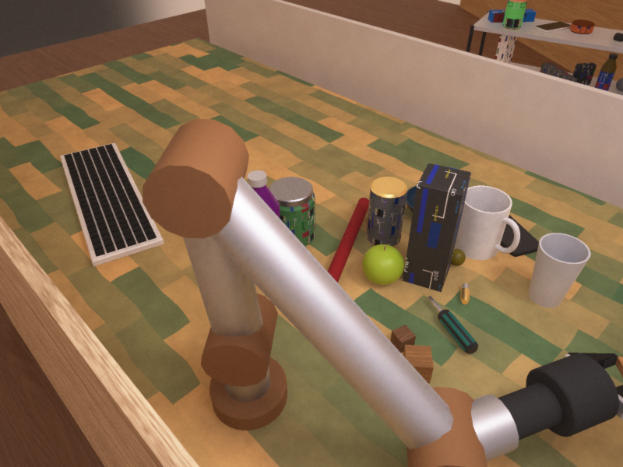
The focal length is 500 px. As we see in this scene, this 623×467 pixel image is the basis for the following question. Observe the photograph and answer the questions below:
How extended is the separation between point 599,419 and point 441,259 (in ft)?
1.07

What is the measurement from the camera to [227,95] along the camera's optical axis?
149.3cm

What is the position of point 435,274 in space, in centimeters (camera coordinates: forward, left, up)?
(83.1, -20.7, -6.8)

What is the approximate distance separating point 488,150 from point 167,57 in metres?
1.15

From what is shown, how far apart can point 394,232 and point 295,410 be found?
0.38 meters

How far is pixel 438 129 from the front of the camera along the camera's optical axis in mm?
1355

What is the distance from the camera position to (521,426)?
527 millimetres

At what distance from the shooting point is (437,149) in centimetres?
122.8

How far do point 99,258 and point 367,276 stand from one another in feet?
1.59

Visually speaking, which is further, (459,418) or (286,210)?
(286,210)

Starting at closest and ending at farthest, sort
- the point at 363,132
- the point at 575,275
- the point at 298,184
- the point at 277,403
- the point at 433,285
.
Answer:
the point at 277,403 → the point at 575,275 → the point at 433,285 → the point at 298,184 → the point at 363,132

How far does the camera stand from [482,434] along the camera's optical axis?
1.670 feet

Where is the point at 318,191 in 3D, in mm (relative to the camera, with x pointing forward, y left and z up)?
(1090, -16, 91)

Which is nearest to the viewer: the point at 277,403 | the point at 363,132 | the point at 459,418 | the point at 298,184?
the point at 459,418

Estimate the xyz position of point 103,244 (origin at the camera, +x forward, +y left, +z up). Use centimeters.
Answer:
(93.5, 38.9, -2.1)

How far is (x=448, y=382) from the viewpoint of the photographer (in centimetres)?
71.1

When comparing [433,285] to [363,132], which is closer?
[433,285]

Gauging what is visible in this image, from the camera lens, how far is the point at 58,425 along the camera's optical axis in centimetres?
159.5

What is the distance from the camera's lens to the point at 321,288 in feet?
1.54

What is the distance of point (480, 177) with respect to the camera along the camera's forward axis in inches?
44.49

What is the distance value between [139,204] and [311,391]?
1.834ft

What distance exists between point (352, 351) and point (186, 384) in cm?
33.8

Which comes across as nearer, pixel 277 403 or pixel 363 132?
pixel 277 403
